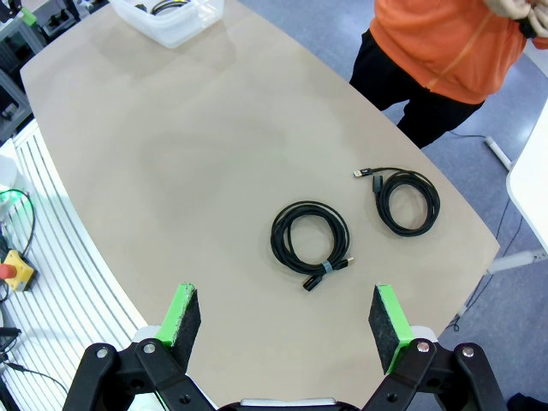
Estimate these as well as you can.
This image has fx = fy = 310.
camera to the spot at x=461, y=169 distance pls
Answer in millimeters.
Approximately 1572 millimeters
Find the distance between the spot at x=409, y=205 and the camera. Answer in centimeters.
Approximately 54.1 centimeters
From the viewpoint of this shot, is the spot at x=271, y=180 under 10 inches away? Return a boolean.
False
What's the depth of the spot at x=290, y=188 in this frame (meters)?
Approximately 0.541 meters
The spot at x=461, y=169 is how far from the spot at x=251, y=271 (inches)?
Approximately 63.2 inches
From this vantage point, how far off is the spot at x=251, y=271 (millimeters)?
Approximately 499 millimeters
